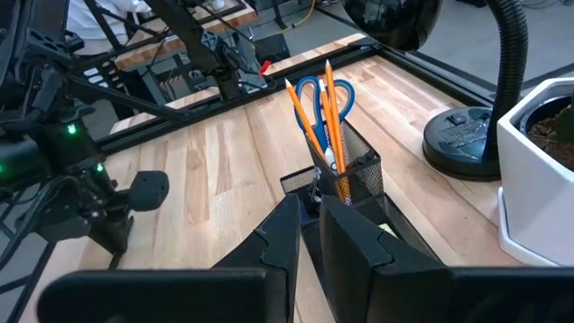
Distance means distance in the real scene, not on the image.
Input: Compute the norm of the vector from point column 226, row 27 to point column 416, row 260. A rough figure will do. Tell me briefly.
Output: Approximately 1.68 m.
Input: Distance from camera to point column 224, row 140: does it exceed 1.4 m?
Output: No
Input: How far is point column 292, row 239 from me, looking through this camera? A rough figure will do. Answer in a sentence.
Output: That's 0.07 m.
Input: Point column 403, row 84 and point column 292, row 239: distance? A rough figure will do. Answer in a sentence.
Output: It comes to 0.58 m.
